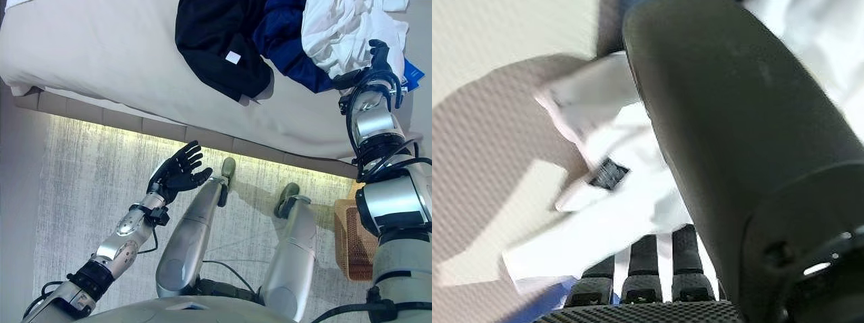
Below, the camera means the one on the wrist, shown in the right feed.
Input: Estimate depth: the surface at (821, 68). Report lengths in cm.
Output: 12.1 centimeters.
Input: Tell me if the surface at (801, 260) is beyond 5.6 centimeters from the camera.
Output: No.
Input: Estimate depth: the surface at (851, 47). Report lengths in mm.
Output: 119 millimeters.
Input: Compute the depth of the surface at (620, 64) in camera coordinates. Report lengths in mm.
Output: 128 millimeters.
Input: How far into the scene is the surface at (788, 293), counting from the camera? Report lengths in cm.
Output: 4.8 centimeters.
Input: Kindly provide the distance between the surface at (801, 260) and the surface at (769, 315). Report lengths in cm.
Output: 1.2 centimeters.
